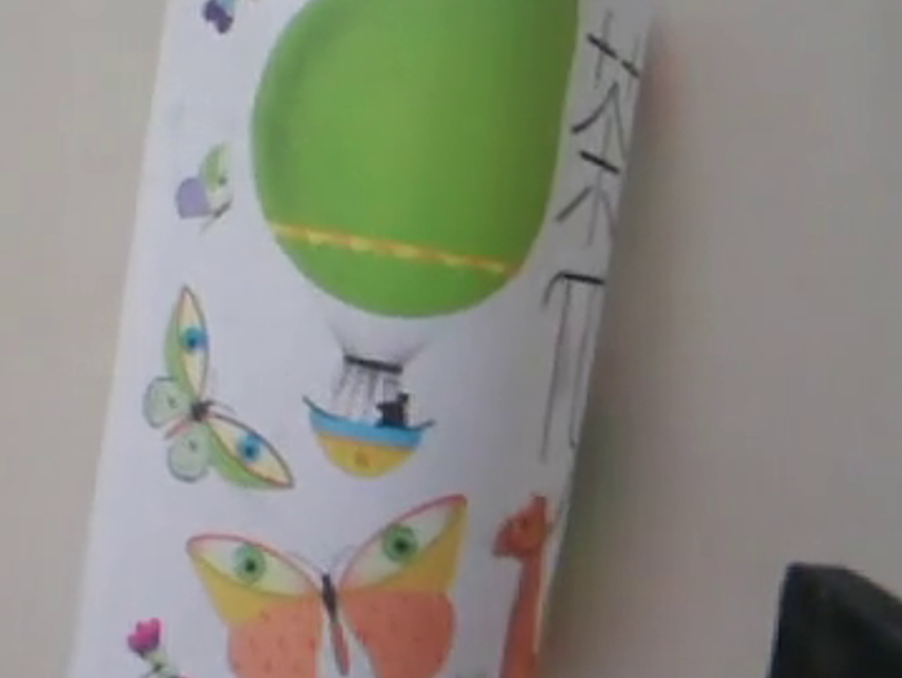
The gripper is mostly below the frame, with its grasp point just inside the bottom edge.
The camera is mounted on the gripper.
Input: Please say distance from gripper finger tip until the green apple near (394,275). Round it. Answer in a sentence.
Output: The gap is 5 cm.
